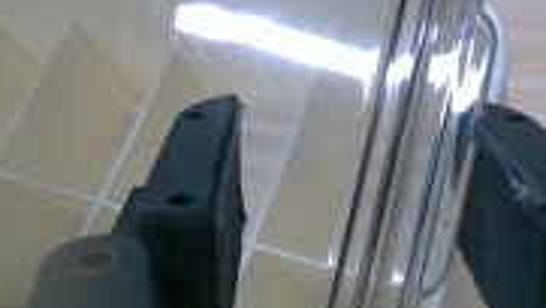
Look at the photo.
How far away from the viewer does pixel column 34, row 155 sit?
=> Pixel column 34, row 155 sits about 22 centimetres away.
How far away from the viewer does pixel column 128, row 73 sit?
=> Pixel column 128, row 73 sits about 21 centimetres away.
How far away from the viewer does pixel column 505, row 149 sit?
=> Pixel column 505, row 149 sits about 9 centimetres away.
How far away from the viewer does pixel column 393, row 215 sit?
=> Pixel column 393, row 215 sits about 10 centimetres away.
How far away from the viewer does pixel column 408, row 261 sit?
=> Pixel column 408, row 261 sits about 9 centimetres away.
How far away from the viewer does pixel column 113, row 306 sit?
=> Pixel column 113, row 306 sits about 6 centimetres away.
